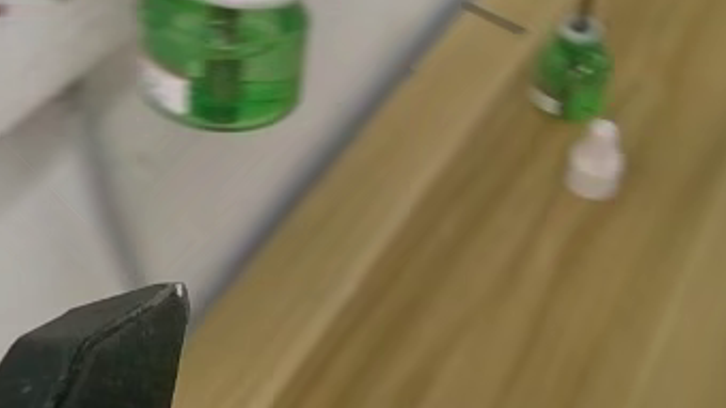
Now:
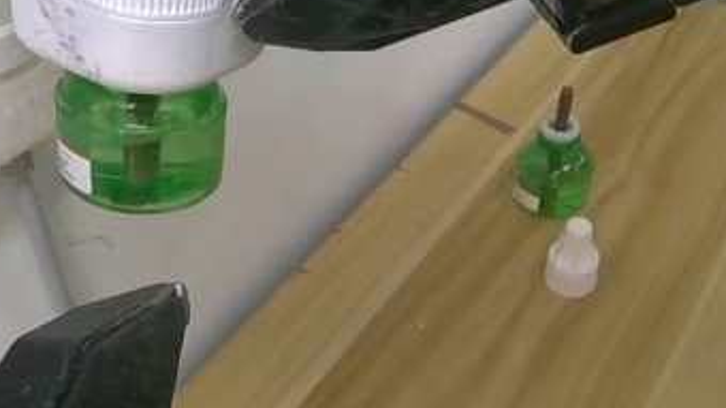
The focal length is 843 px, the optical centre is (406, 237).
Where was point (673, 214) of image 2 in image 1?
[691, 113]
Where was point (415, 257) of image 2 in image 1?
[436, 163]
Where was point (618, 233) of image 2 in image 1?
[636, 132]
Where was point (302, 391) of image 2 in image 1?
[335, 301]
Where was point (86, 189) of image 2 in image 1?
[181, 109]
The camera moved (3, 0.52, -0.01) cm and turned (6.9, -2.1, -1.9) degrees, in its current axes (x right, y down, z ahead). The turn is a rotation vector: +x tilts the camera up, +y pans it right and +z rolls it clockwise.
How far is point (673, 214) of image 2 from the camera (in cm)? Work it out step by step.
Same point in image 1: (691, 113)
Lens distortion: small
With the camera's turn undone = (691, 113) rotated by (-6.9, 2.1, 1.9) degrees = (725, 224)
Disparity in x = 725 − 673 = 52 px
Pixels from centre = 725 − 406 = 319 px
Depth = (focal length × move right − pixels from centre × move ahead) ÷ disparity = (843 × 3 − 319 × (-0.01)) ÷ 52 = (2529 − (-3.19)) ÷ 52 = 2532.19 ÷ 52 = 48.7 cm
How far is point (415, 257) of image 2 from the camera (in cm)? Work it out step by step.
Same point in image 1: (436, 163)
Lens distortion: small
With the camera's turn undone = (436, 163) rotated by (-6.9, 2.1, 1.9) degrees = (468, 266)
Disparity in x = 468 − 415 = 53 px
Pixels from centre = 468 − 406 = 62 px
Depth = (focal length × move right − pixels from centre × move ahead) ÷ disparity = (843 × 3 − 62 × (-0.01)) ÷ 53 = (2529 − (-0.62)) ÷ 53 = 2529.62 ÷ 53 = 47.7 cm
